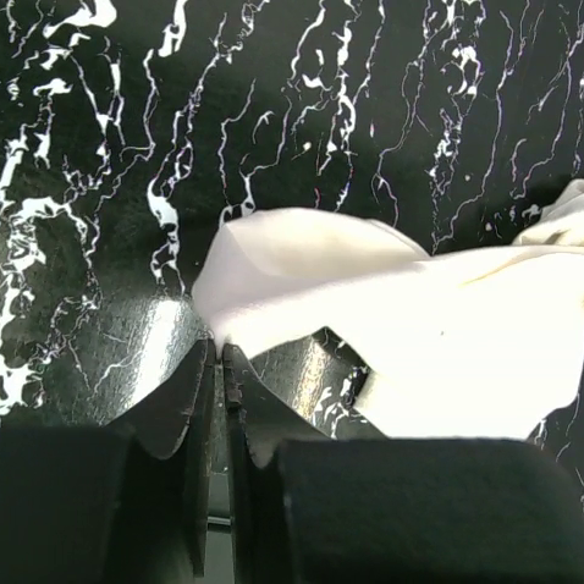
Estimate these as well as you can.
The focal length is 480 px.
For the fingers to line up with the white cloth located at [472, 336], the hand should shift eighteen centimetres right.
